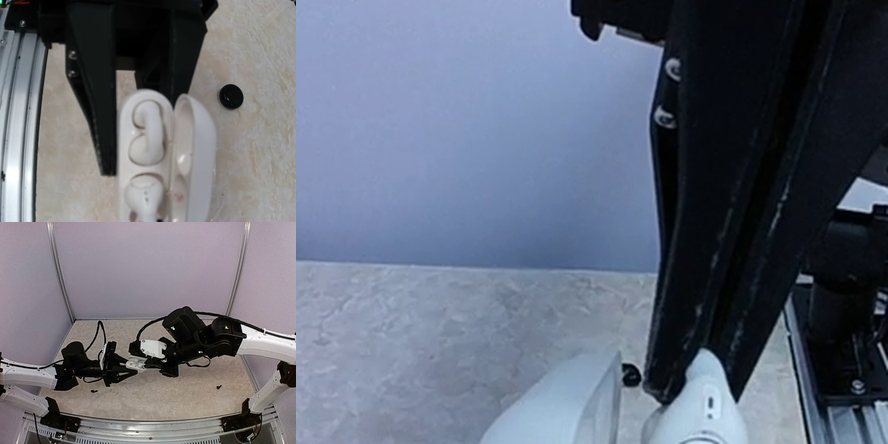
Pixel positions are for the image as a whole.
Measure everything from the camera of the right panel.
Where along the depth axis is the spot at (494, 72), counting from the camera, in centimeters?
73.4
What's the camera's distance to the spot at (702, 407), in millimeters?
90
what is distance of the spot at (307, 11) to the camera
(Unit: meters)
0.740
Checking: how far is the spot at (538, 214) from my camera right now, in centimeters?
79.5
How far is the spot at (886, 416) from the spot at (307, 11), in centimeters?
80.2
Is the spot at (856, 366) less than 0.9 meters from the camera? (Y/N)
Y.
